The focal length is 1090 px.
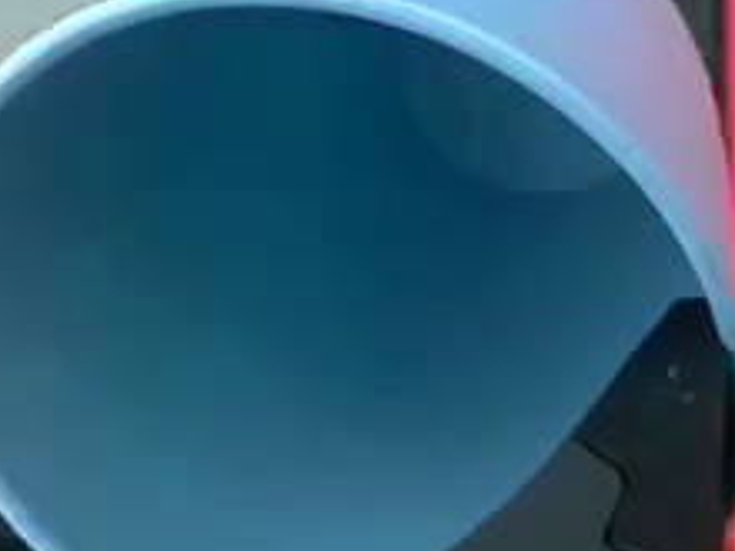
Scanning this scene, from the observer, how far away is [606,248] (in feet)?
0.545

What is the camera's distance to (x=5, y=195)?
0.123 m

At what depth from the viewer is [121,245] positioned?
142 millimetres

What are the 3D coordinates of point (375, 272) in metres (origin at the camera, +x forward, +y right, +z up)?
(0.171, 0.002, 0.001)

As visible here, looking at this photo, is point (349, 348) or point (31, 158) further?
point (349, 348)

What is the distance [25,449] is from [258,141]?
0.053 metres

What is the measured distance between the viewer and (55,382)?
0.131 meters

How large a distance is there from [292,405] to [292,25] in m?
0.051

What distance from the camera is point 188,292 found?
149mm

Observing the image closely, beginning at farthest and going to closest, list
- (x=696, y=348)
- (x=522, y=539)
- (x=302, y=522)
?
(x=302, y=522) → (x=696, y=348) → (x=522, y=539)

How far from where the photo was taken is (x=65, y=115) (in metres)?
0.125

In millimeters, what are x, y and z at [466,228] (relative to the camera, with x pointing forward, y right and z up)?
(183, 17, 8)

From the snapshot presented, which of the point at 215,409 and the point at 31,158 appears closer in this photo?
the point at 31,158

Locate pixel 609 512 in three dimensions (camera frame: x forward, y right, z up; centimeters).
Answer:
(6.3, 1.4, -1.4)

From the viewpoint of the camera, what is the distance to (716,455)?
69mm

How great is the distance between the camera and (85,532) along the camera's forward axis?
12.6cm

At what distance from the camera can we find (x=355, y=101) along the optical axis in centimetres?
17.4

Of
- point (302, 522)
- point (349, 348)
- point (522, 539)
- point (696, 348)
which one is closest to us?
point (522, 539)

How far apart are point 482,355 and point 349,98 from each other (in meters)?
0.045

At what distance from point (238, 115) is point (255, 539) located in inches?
2.17

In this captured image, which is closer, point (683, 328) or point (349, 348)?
point (683, 328)
